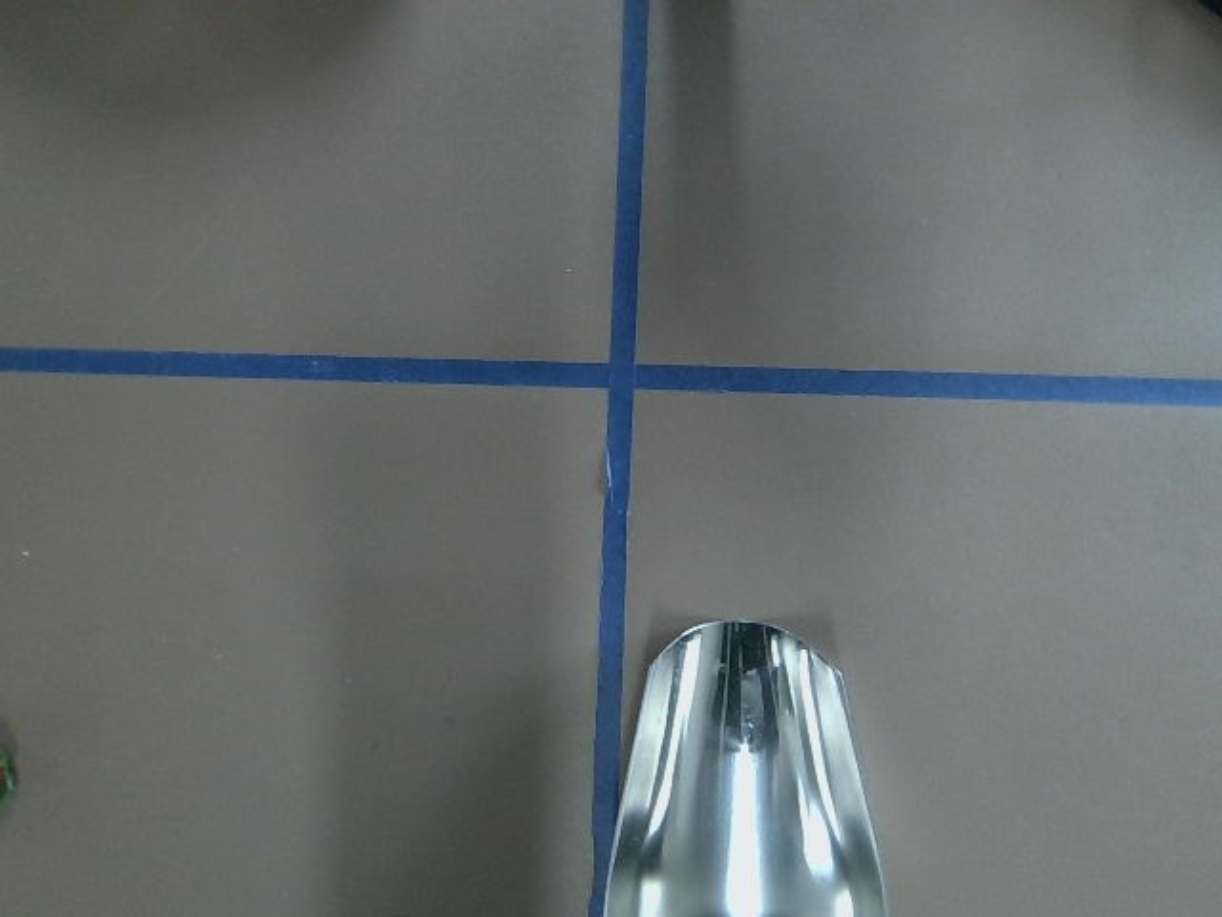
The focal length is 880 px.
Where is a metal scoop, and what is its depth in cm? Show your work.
Pixel: (745, 820)
Opposite edges: (629, 768), (858, 768)
Apparent span = 858 − 629 = 229 px
True span ≈ 8.3 cm
Depth = focal length × true span / apparent span = 880 × 8.3 / 229 = 31.9 cm
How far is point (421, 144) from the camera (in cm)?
35.1
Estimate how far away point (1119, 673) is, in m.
0.333
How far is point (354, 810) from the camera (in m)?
0.349
